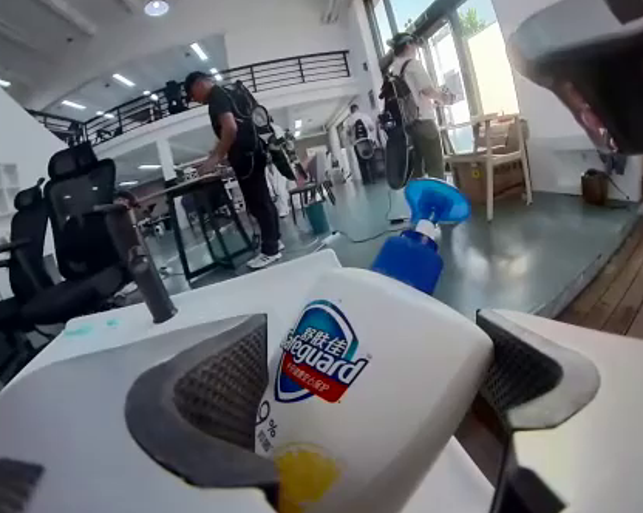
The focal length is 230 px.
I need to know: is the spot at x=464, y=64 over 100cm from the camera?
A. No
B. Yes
B
